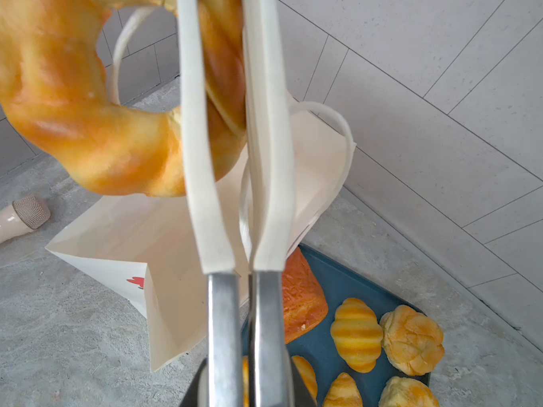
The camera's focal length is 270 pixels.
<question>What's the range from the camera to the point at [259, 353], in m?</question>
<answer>approx. 0.061 m</answer>
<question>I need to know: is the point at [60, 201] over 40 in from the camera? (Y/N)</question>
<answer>N</answer>
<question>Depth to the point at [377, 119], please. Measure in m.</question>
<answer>approx. 0.451 m</answer>
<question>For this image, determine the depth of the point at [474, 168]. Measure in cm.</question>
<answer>approx. 40.8 cm</answer>
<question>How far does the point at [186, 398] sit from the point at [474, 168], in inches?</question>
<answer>approx. 18.1 in</answer>
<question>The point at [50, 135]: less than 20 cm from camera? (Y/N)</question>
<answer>Y</answer>
